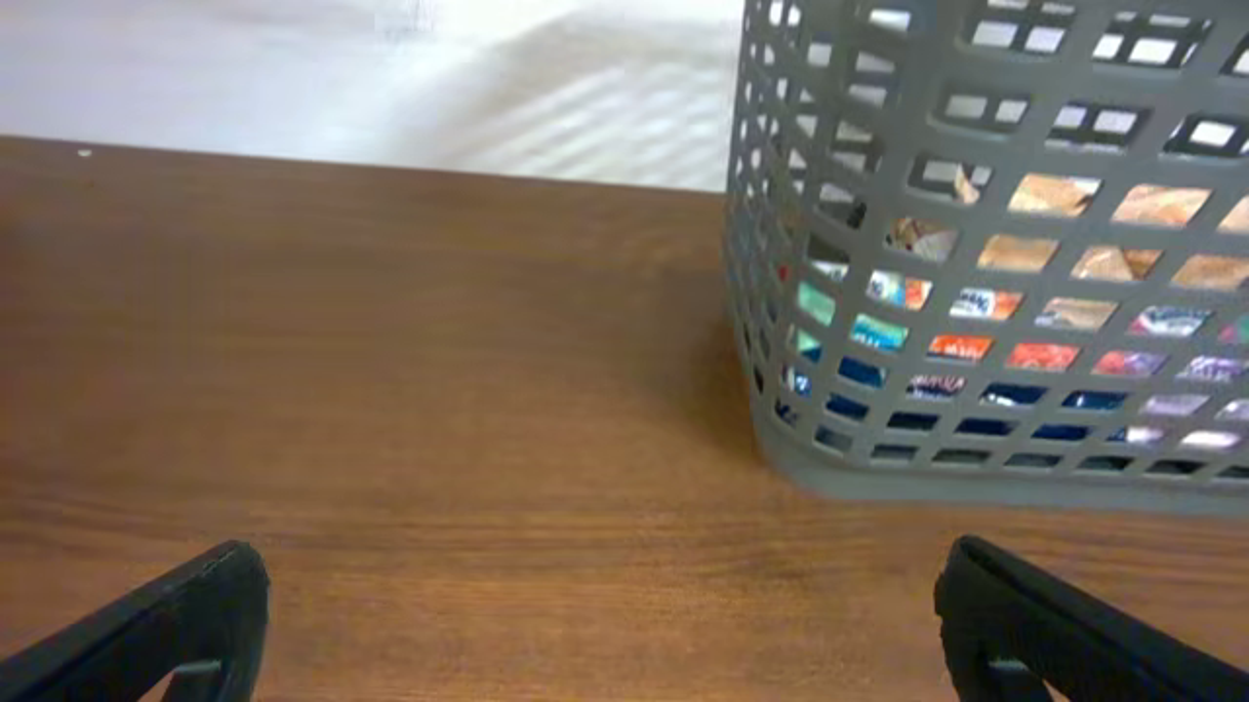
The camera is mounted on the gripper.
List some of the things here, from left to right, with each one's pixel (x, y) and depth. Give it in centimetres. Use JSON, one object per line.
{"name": "colorful snack package", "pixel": [871, 332], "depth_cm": 28.7}
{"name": "colorful snack package", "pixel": [898, 289], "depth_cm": 29.5}
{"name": "colorful snack package", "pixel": [920, 387], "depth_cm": 28.6}
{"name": "colorful snack package", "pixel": [968, 348], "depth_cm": 28.7}
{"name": "colorful snack package", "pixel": [970, 303], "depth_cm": 27.1}
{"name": "gray plastic basket", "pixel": [978, 250], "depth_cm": 21.9}
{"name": "colorful snack package", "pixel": [1025, 355], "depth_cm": 26.7}
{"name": "colorful snack package", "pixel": [1121, 363], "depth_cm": 26.6}
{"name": "colorful snack package", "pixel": [1156, 320], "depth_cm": 24.9}
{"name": "colorful snack package", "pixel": [1205, 369], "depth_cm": 26.5}

